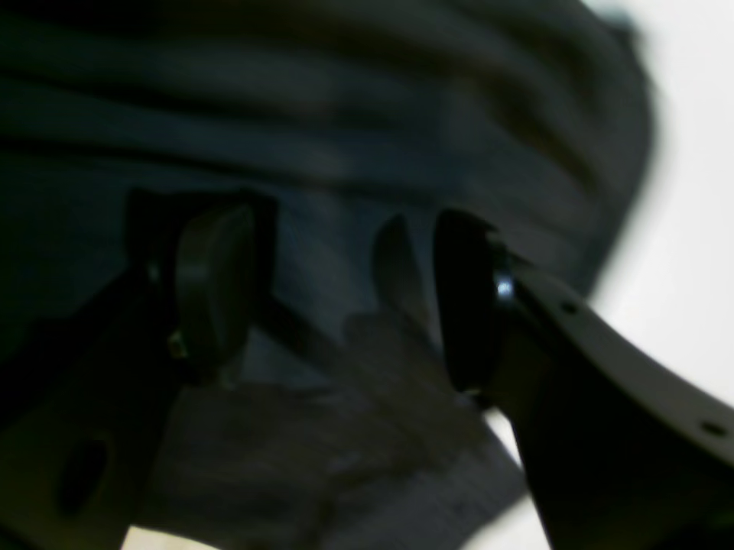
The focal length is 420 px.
### Need to know how much deeper the point at <719, 363> is than the point at <155, 134>. (in meters) Answer in JSON.
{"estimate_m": 0.088}

### I'm wondering how far the point at <719, 363> is from the point at <412, 489>. (in meters) Answer in JSON.
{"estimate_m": 0.149}

### Would the point at <412, 489> be farther from the viewpoint than the point at <148, 182>? Answer in JSON.
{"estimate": true}

